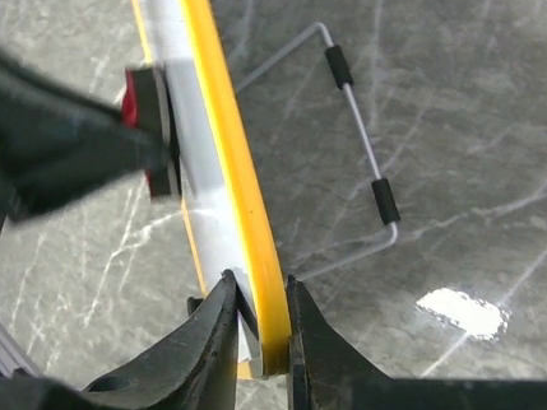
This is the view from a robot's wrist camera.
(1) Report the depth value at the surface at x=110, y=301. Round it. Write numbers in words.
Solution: fifty-two centimetres
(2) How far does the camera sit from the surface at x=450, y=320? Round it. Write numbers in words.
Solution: twenty-eight centimetres
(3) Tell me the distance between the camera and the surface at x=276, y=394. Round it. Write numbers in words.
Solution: thirty-seven centimetres
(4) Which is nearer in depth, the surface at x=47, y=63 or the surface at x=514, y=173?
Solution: the surface at x=514, y=173
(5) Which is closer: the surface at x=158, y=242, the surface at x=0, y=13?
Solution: the surface at x=158, y=242
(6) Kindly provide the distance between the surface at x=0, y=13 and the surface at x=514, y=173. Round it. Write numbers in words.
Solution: sixty-six centimetres
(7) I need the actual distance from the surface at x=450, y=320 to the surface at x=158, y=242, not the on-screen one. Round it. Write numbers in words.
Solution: twenty-seven centimetres
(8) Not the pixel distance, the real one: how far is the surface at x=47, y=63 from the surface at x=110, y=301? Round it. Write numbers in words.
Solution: twenty-eight centimetres
